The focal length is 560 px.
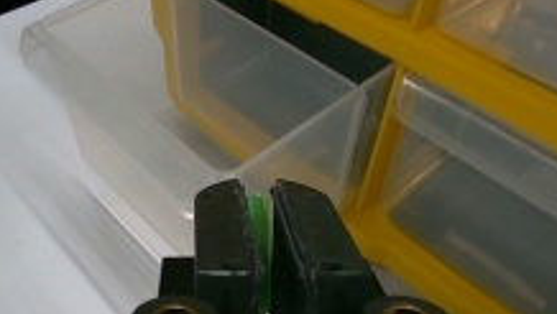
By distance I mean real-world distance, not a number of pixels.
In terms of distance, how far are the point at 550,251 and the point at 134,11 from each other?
19.6cm

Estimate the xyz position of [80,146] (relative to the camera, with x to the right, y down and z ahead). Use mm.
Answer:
(-97, -5, 263)

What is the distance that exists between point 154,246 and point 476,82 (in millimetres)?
164

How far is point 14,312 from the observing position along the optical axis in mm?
238

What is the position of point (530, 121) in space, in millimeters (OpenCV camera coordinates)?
(76, -10, 180)

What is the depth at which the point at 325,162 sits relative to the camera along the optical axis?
214 mm

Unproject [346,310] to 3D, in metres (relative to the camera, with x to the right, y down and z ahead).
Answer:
(0.009, 0.022, 0.079)

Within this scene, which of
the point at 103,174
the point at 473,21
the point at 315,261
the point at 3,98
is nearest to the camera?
the point at 315,261

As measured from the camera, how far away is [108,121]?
0.624ft

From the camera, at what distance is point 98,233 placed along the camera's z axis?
27.4 centimetres

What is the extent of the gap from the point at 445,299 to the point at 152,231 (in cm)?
14.2

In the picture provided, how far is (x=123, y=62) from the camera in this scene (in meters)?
0.263

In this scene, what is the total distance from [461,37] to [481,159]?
4.0 cm

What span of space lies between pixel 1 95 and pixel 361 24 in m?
0.248

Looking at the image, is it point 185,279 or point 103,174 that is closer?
point 185,279

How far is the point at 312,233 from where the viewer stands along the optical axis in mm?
89

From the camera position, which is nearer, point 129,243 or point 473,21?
point 473,21

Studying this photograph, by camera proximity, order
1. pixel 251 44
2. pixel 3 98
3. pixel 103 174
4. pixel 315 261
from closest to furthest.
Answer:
pixel 315 261 → pixel 251 44 → pixel 103 174 → pixel 3 98

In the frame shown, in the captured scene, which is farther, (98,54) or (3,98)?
(3,98)

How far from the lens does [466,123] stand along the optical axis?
19.4 centimetres

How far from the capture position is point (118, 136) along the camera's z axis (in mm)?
188

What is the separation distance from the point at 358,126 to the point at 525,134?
2.18 inches

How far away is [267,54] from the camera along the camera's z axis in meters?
0.234
